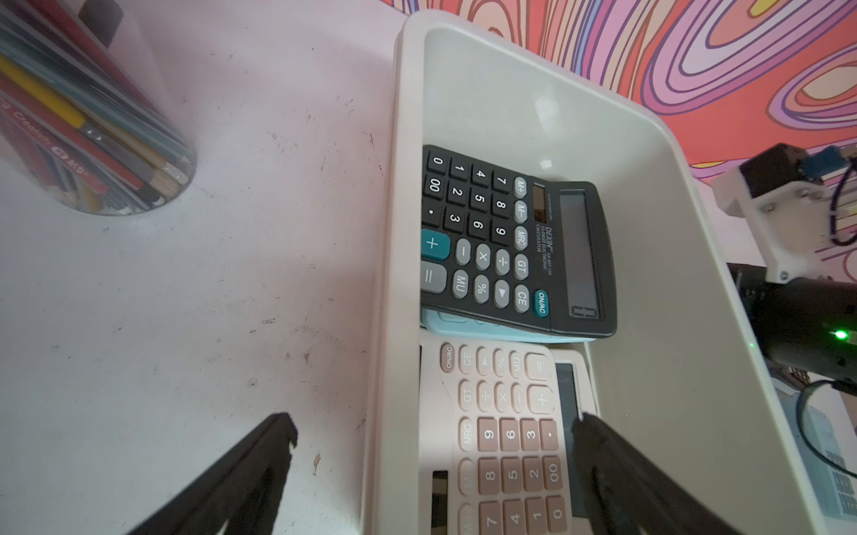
According to the wrist camera, the black calculator at <511, 242> sits relative to the claw's center line at 0.4 cm up.
In the pointing direction, the distance still to close between the jaws and the black calculator at <511, 242> is 13.4 cm.
The TCP must translate sideways to align with the black calculator at <511, 242>, by 5.8 cm right.
